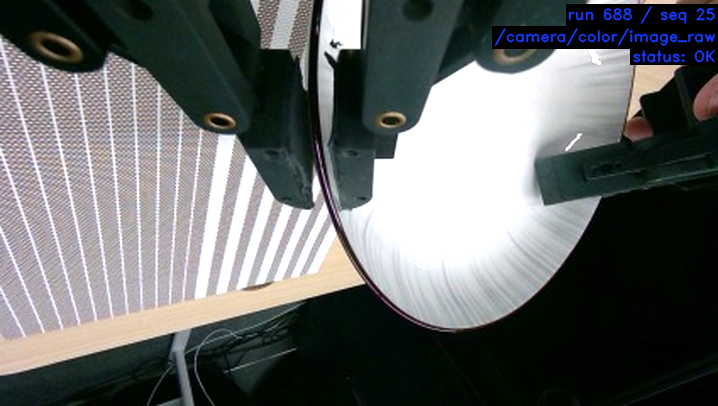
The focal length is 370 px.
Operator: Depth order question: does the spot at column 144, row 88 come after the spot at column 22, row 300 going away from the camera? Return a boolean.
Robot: false
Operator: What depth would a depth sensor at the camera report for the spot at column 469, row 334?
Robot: 1.625 metres
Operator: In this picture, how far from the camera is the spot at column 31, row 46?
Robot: 0.053 metres
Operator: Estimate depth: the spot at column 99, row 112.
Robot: 0.210 metres
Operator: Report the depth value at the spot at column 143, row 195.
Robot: 0.268 metres
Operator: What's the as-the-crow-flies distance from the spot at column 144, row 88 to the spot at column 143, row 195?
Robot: 0.089 metres
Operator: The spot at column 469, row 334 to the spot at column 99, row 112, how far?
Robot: 1.675 metres
